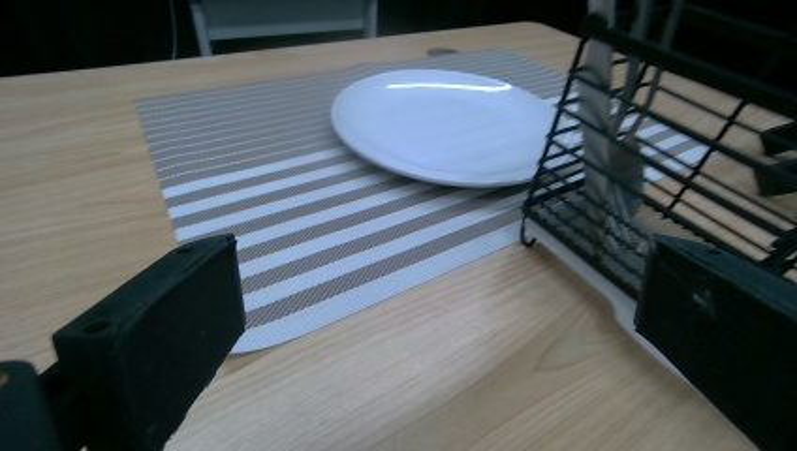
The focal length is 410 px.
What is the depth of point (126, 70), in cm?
40.8
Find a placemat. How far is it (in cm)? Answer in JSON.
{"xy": [352, 232], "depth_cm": 25.2}
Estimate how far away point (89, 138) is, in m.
0.309
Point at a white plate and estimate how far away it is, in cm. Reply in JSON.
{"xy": [450, 126], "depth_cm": 35.7}
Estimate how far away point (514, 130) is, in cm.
36.1
